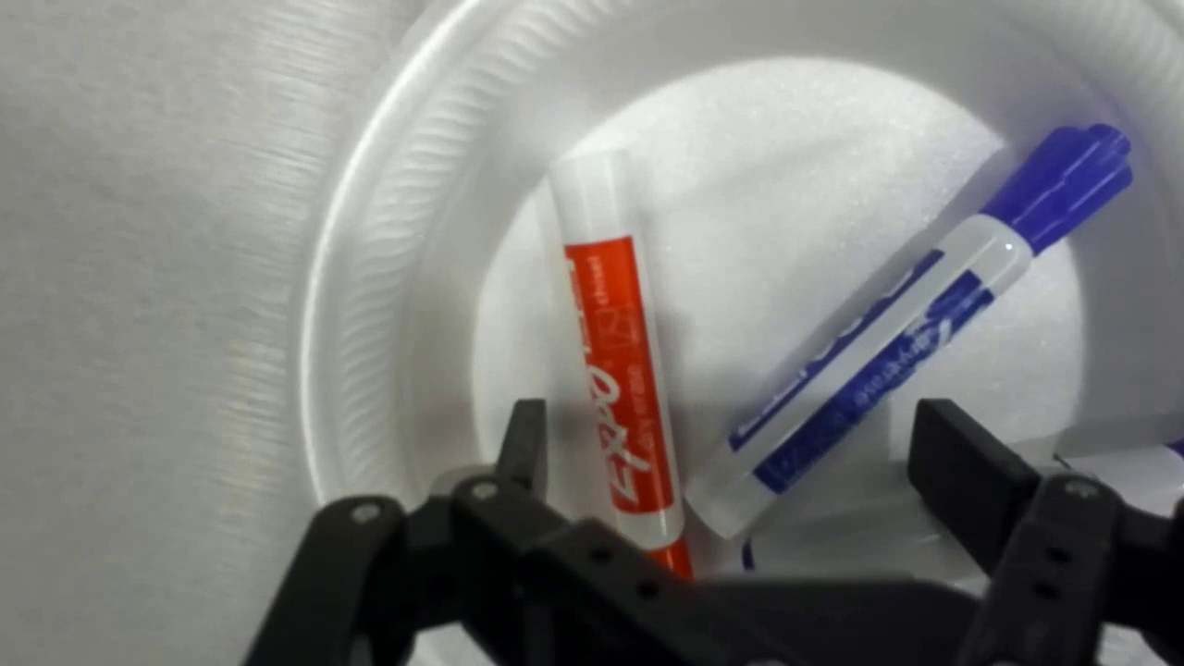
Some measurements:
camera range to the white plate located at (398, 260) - 155 millimetres
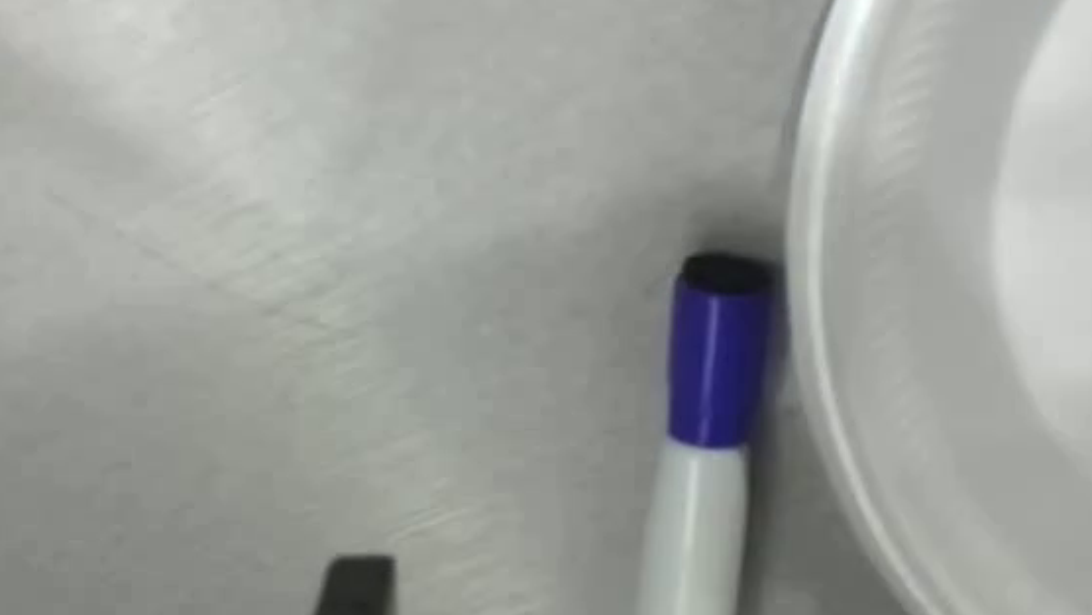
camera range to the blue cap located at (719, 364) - 253 millimetres
